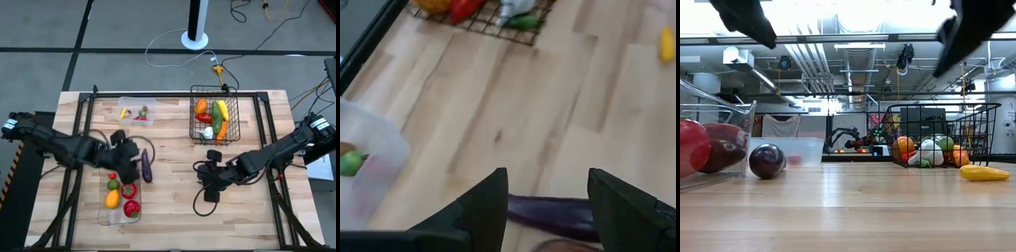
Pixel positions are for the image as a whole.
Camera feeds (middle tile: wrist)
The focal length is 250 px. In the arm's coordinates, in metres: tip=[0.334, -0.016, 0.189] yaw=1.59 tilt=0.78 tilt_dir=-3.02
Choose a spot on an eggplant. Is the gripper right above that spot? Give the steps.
Eggplant: at (556, 214)
Spot straight below the gripper: (553, 219)
Offset right in the picture ~ 0.003 m
Offset up in the picture ~ 0.005 m
Picture right, in the arm's axes = (cos(yaw), sin(yaw)) = (cos(1.59), sin(1.59)) = (-0.019, 1.000)
Picture up, in the arm's axes = (-sin(yaw), cos(yaw)) = (-1.000, -0.019)
Move = offset right * picture right + offset up * picture up = 0.003 * (-0.019, 1.000) + 0.005 * (-1.000, -0.019) = (-0.005, 0.003) m
Goal = tip + move = (0.334, -0.016) + (-0.005, 0.003) = (0.329, -0.013) m
Distance to move = sqrt((-0.005)**2 + 0.003**2) = 0.006 m
Lined up (within 0.02 m)? 0.006 < 0.02, so yes
